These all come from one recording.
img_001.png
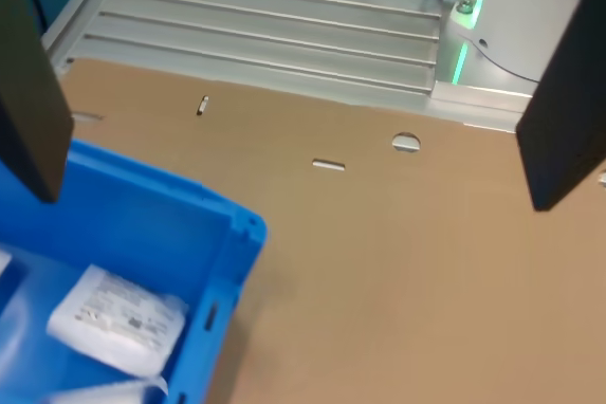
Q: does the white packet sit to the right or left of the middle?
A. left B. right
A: A
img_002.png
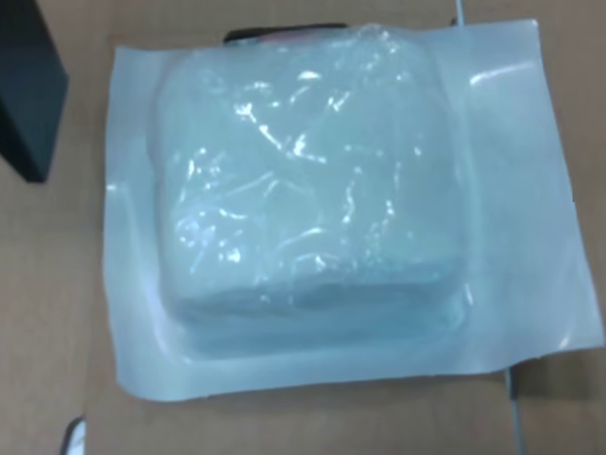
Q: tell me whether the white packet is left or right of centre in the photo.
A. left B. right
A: B
